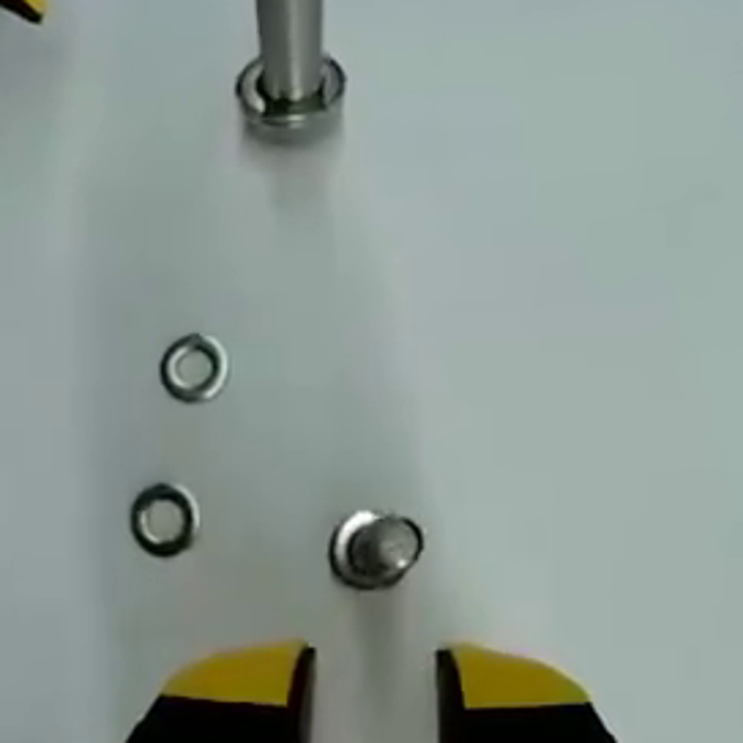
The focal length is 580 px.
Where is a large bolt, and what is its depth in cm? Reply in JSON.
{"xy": [290, 25], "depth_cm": 13.9}
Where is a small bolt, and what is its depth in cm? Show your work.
Position in the image: (378, 547)
Edge pixels: (329, 550), (422, 550)
Size in the image = 422 - 329 = 93 px
Real size ~ 2.4 cm
Distance = focal length * real size / size in the image = 580 * 2.4 / 93 = 15.0 cm
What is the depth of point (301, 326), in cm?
16.3
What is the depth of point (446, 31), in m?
0.21
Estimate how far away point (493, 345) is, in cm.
16.4
